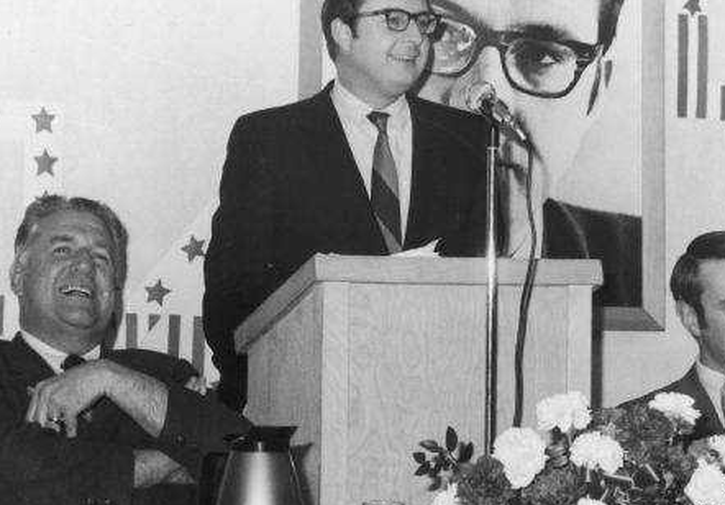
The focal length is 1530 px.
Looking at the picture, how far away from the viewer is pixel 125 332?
4433 mm

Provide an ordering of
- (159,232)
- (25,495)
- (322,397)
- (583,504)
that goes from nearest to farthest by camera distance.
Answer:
(583,504), (322,397), (25,495), (159,232)

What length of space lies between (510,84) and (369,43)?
484mm

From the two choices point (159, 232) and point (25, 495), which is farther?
point (159, 232)

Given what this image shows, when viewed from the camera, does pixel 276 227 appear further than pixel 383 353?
Yes

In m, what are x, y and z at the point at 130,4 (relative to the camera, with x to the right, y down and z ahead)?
(-0.69, -0.74, 4.55)

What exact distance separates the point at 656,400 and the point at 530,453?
21cm

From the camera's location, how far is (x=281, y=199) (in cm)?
461

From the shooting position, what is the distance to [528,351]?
276 centimetres

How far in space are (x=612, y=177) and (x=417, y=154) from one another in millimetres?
636

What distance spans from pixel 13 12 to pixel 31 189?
527 millimetres

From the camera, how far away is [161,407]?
385cm

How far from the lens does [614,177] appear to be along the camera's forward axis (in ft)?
15.9

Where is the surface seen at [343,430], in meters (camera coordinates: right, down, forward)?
(-0.03, 0.30, 2.61)

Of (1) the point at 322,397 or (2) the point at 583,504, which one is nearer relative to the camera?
(2) the point at 583,504

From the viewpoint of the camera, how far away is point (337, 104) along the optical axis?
4652 millimetres

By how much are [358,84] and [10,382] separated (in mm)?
1408

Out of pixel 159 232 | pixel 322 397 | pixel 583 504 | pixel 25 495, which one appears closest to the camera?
pixel 583 504

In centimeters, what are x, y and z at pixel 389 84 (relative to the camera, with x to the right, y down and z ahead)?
(8, -52, 471)

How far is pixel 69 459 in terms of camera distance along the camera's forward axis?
3644 millimetres

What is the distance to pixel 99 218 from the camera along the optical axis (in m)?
4.31

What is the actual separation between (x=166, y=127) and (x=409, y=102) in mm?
758

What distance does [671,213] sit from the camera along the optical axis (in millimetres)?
4913
